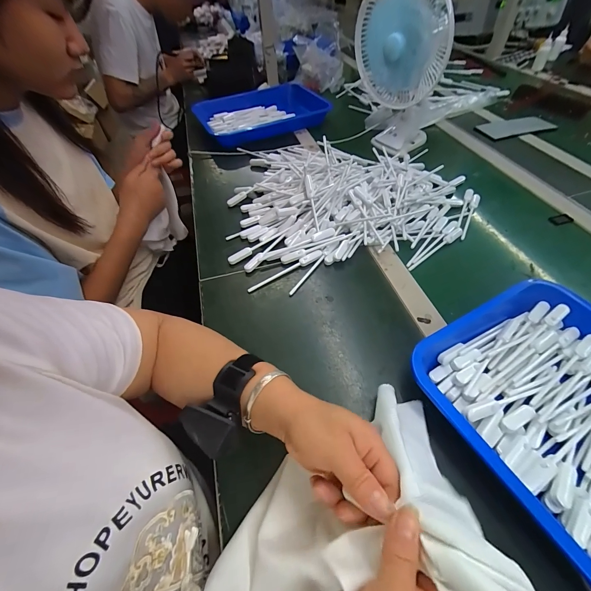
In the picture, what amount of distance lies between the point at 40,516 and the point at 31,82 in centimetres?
49.7

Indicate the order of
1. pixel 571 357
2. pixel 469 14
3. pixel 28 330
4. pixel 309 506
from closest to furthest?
pixel 28 330 < pixel 309 506 < pixel 571 357 < pixel 469 14

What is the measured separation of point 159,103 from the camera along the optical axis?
4.362ft

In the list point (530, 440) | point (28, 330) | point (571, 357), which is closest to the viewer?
point (28, 330)

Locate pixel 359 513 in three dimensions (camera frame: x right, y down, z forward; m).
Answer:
(0.049, 0.167, 0.221)

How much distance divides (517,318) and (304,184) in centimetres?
39.5

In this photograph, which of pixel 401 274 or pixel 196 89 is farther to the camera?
pixel 196 89

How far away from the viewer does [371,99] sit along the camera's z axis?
3.138ft

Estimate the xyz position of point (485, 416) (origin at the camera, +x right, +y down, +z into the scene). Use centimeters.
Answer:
(19.9, 12.7, 30.4)

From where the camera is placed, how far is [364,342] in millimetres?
399

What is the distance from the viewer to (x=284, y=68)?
3.598 ft

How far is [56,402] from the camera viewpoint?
0.639ft

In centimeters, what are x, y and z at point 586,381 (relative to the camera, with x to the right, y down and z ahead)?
(33.8, 10.0, 33.6)

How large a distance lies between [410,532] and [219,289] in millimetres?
381

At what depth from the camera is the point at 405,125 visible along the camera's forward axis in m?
0.728

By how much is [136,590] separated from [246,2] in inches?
86.64

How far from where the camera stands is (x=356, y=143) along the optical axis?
0.773 m

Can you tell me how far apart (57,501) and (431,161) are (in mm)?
834

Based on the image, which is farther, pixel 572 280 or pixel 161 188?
pixel 161 188

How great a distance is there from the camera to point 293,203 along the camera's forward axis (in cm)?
53.7

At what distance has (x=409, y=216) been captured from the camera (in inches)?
20.83

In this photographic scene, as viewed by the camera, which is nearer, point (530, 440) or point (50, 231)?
point (530, 440)

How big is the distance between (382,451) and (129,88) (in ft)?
5.061
